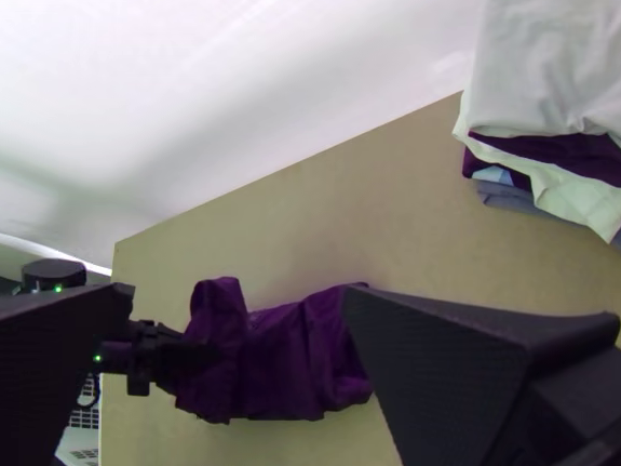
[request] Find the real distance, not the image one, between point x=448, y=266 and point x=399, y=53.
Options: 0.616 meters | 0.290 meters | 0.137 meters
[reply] 0.290 meters
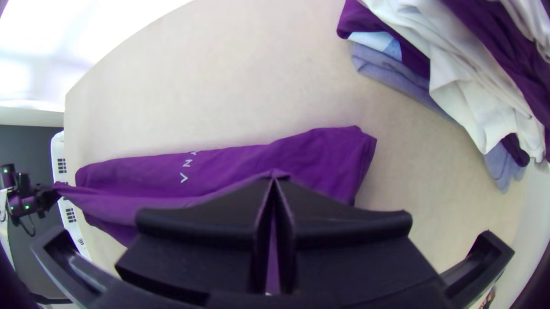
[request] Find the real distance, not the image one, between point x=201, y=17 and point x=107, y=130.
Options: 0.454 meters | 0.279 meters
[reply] 0.279 meters
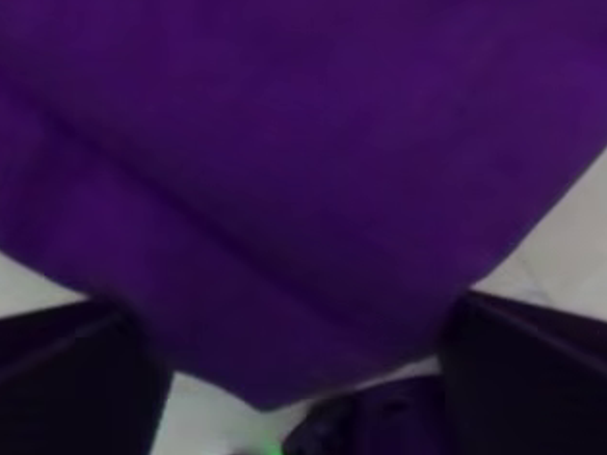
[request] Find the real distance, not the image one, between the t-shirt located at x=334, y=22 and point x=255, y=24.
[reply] 0.011 meters
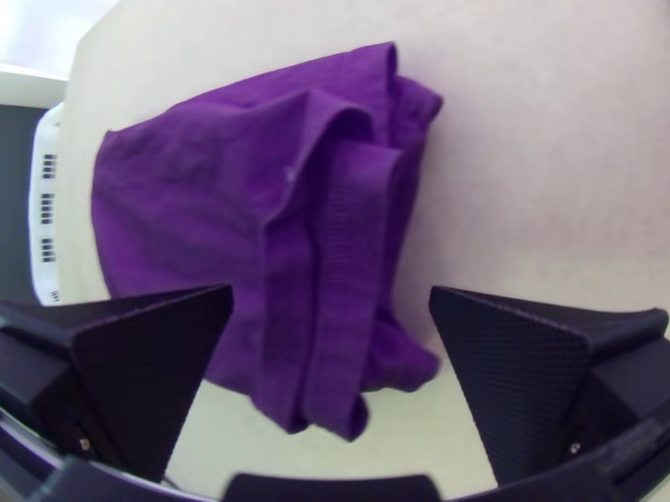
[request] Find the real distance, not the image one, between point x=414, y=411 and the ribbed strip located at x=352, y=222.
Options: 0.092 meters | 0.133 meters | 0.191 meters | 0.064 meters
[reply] 0.133 meters
